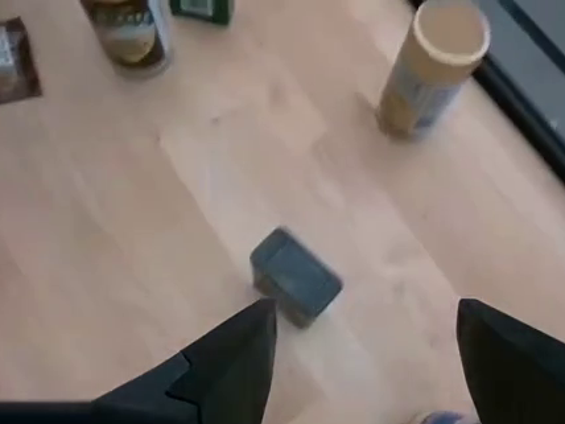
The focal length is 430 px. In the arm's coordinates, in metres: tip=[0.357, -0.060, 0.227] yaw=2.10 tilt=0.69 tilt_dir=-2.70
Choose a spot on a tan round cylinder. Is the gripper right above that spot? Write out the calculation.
Tan round cylinder: at (448, 38)
Where the gripper would land: (317, 360)
Gap right in the picture ~ 0.086 m
Gap up in the picture ~ 0.218 m
Picture right, in the arm's axes = (cos(yaw), sin(yaw)) = (cos(2.10), sin(2.10)) = (-0.505, 0.863)
Picture up, in the arm's axes = (-sin(yaw), cos(yaw)) = (-0.863, -0.505)
Move = gap right * picture right + gap up * picture up = 0.086 * (-0.505, 0.863) + 0.218 * (-0.863, -0.505) = (-0.232, -0.036) m
New position = tip + move = (0.357, -0.060) + (-0.232, -0.036) = (0.125, -0.096) m
Length of the move = sqrt((-0.232)**2 + (-0.036)**2) = 0.235 m
Lined up (within 0.02 m)? 0.235 >= 0.02, so no
